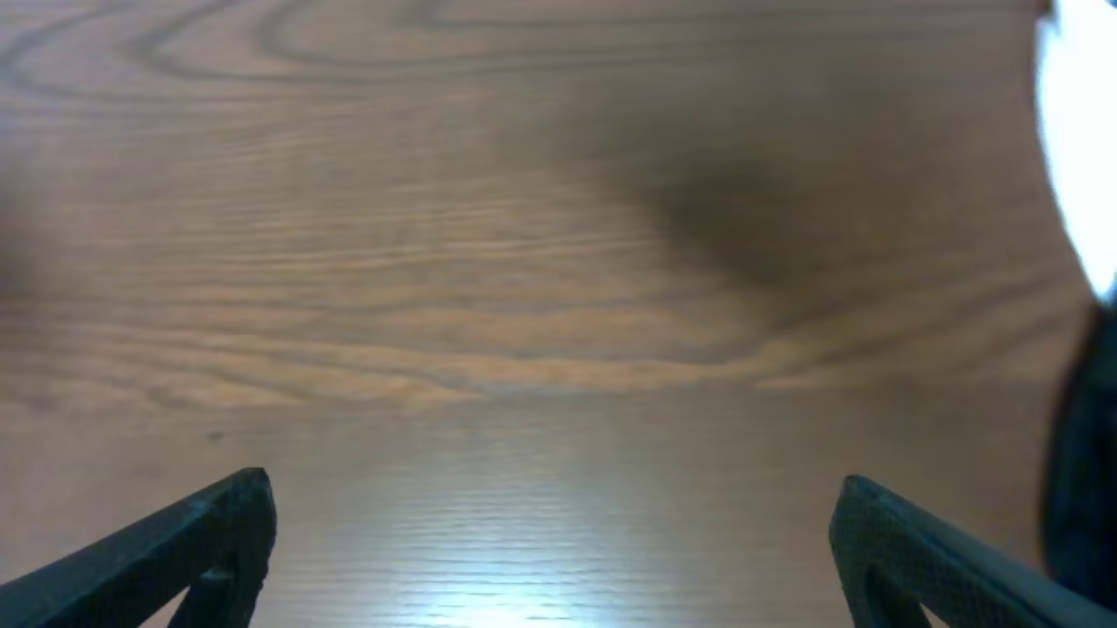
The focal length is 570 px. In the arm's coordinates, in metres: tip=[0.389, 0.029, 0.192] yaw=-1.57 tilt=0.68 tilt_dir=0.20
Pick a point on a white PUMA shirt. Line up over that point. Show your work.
White PUMA shirt: pixel (1075, 32)
Going straight down, the gripper lands at: (615, 471)
Gap right in the picture ≈ 0.234 m
Gap up in the picture ≈ 0.216 m
Picture right, in the arm's axes = (cos(yaw), sin(yaw)) = (cos(-1.57), sin(-1.57)) = (0.001, -1.000)
Picture up, in the arm's axes = (-sin(yaw), cos(yaw)) = (1.000, 0.001)
Move = gap right × picture right + gap up × picture up = 0.234 × (0.001, -1.000) + 0.216 × (1.000, 0.001) = (0.216, -0.234) m
Target = tip + move = (0.389, 0.029) + (0.216, -0.234) = (0.605, -0.205) m
Distance to move = √(0.216² + (-0.234)²) = 0.318 m
Lined up before moving (within 0.02 m)? 0.318 ≥ 0.02, so no
